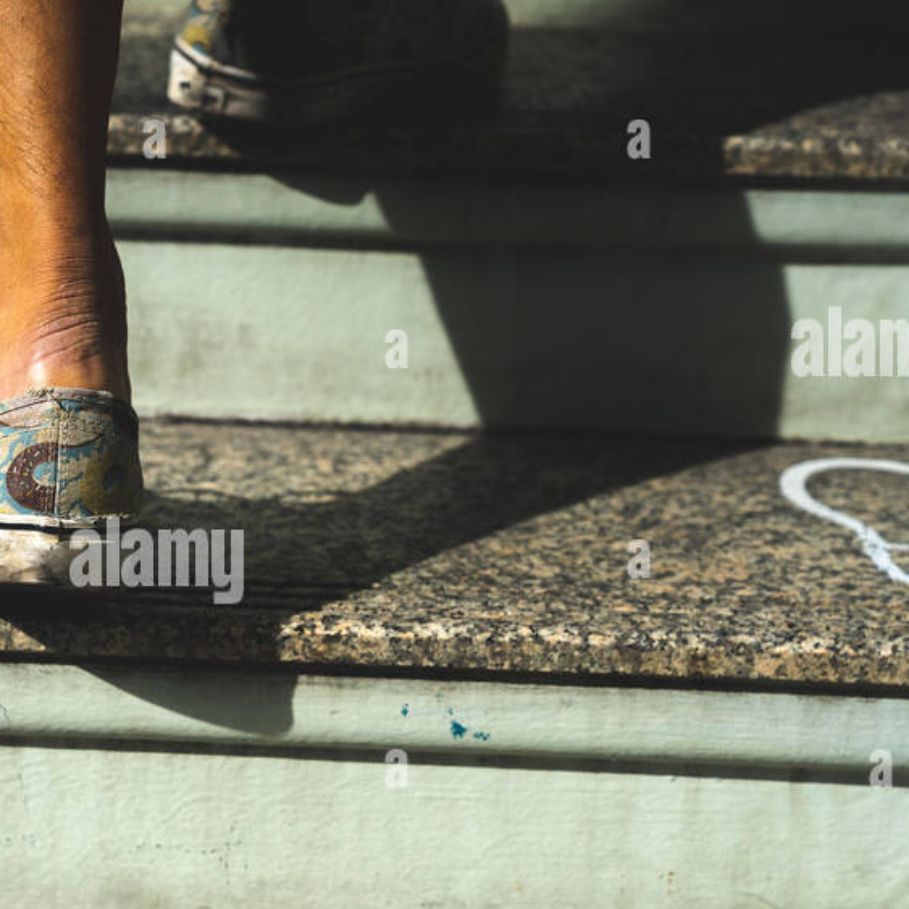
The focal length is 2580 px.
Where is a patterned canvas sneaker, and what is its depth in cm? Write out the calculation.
Position in the image: (336, 39)
Opposite edges: (171, 57), (504, 23)
Apparent size = √((504 - 171)² + (57 - 23)²) = 335 px
Actual size ≈ 14.0 cm
Distance from the camera = focal length × actual size / apparent size = 2580 × 14.0 / 335 = 107.8 cm
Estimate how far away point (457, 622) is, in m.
0.935
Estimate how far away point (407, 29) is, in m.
1.091
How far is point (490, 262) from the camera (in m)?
1.107
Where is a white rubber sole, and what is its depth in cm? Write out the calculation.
Position in the image: (326, 89)
Opposite edges: (171, 94), (499, 78)
Apparent size = √((499 - 171)² + (94 - 78)²) = 328 px
Actual size ≈ 13.8 cm
Distance from the camera = focal length × actual size / apparent size = 2580 × 13.8 / 328 = 108.5 cm
